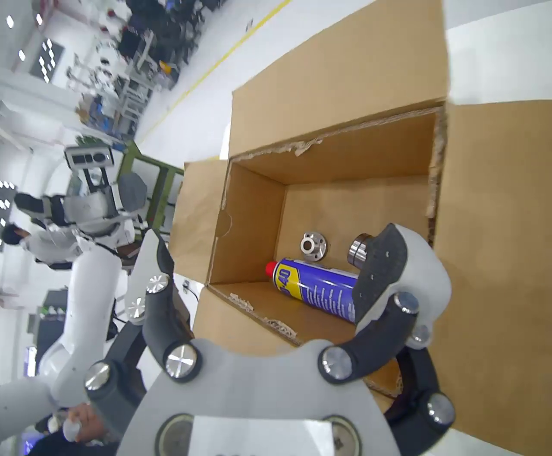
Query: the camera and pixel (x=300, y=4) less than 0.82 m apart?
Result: No.
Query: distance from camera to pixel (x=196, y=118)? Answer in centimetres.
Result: 285.2 cm.
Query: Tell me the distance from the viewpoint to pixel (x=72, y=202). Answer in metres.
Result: 0.289 m.
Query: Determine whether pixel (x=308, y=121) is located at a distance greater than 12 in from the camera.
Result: No.
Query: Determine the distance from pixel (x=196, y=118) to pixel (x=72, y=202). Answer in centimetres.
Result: 303.7 cm.
